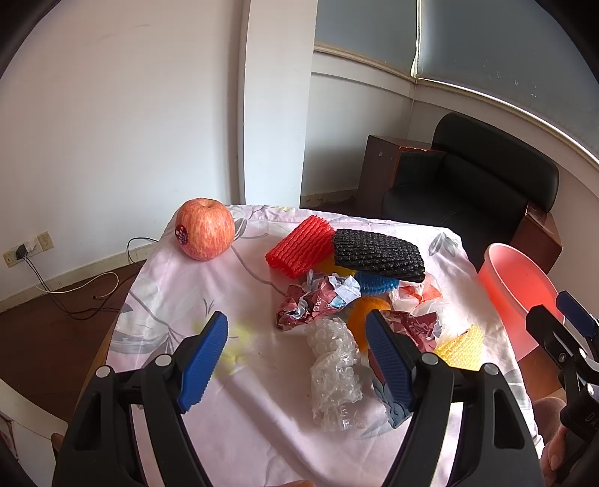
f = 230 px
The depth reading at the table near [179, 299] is 24 centimetres.
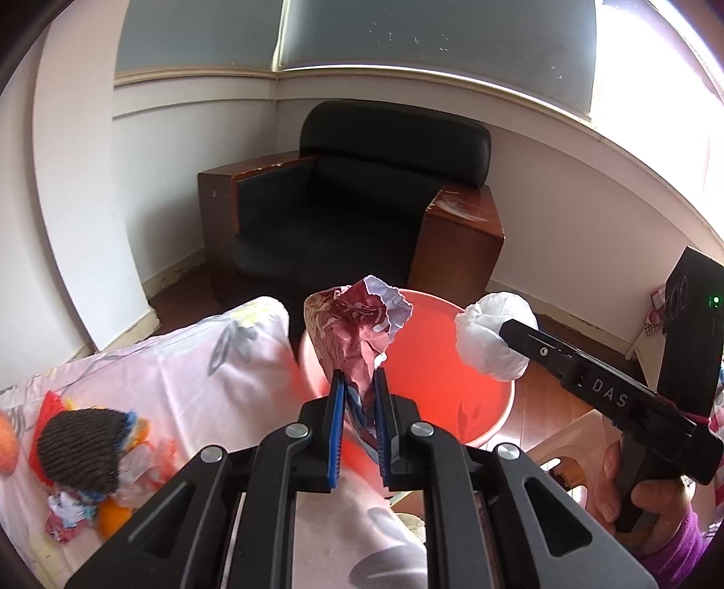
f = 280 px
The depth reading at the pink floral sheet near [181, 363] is 26 centimetres.
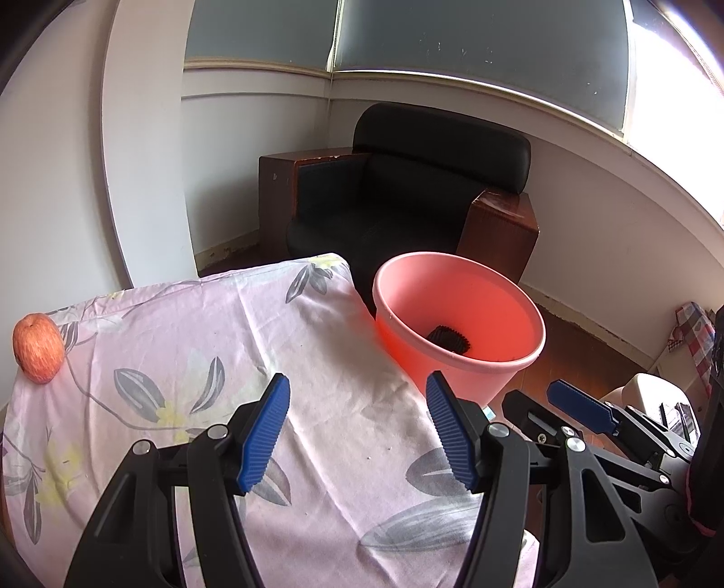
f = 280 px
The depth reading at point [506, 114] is 88 centimetres.
